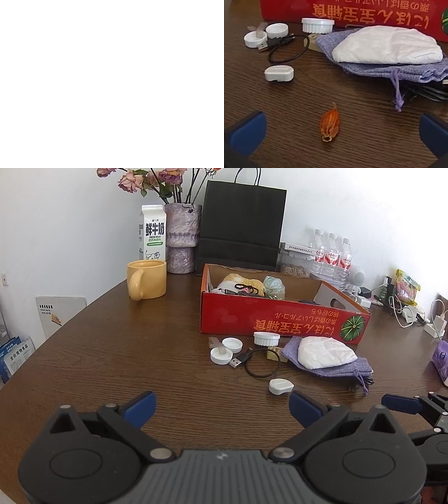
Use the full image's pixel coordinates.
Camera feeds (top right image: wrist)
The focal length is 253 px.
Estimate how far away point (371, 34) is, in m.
0.28
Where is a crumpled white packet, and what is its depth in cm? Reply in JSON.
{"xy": [387, 50], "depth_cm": 25.2}
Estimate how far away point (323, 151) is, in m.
0.17
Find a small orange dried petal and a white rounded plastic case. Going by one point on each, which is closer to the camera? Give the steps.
Small orange dried petal: pixel (330, 127), depth ≈ 18.3 cm
White rounded plastic case: pixel (279, 74), depth ≈ 23.0 cm
Compare the depths: 18.3 < 23.0
Answer: small orange dried petal
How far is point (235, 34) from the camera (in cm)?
33.4
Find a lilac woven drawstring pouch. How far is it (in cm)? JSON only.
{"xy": [424, 69], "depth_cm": 19.4}
